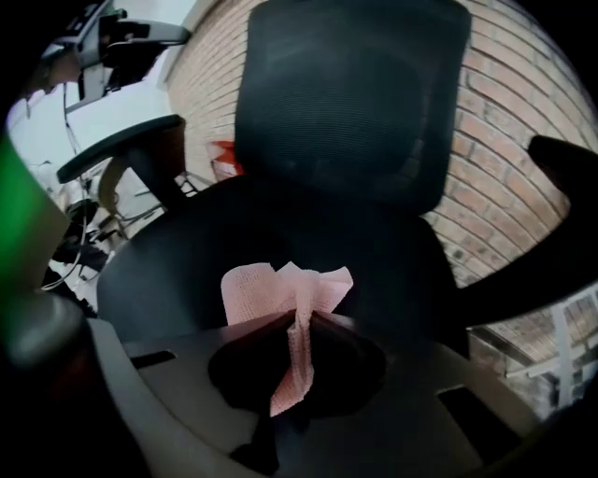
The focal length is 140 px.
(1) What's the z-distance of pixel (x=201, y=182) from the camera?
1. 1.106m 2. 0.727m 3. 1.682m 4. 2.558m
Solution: 3
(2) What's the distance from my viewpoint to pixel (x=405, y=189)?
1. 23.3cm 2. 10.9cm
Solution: 1
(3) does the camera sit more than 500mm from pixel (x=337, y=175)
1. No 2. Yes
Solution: 1
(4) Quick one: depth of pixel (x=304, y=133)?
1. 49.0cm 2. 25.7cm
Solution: 2
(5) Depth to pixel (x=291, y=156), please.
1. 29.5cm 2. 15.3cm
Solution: 1
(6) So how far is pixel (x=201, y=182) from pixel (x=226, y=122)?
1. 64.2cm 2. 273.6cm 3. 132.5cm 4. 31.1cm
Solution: 3
